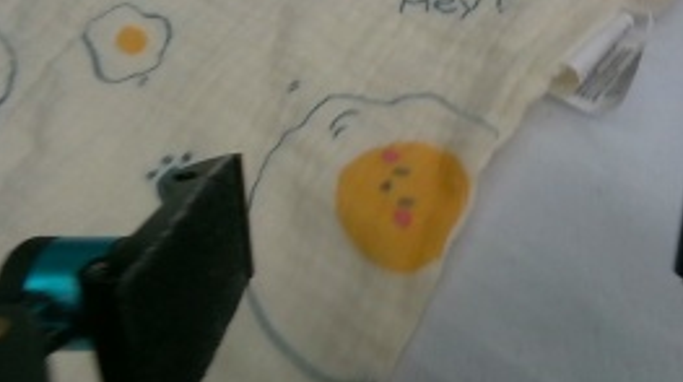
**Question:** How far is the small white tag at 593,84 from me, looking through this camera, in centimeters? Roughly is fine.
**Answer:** Around 16 centimeters.

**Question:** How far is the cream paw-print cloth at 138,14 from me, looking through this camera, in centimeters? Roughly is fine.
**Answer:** Around 19 centimeters.

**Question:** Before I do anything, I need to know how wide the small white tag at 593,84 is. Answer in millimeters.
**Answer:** That'd be about 15 millimeters.

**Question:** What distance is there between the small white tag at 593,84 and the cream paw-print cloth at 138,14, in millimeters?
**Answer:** Around 147 millimeters, point to point.

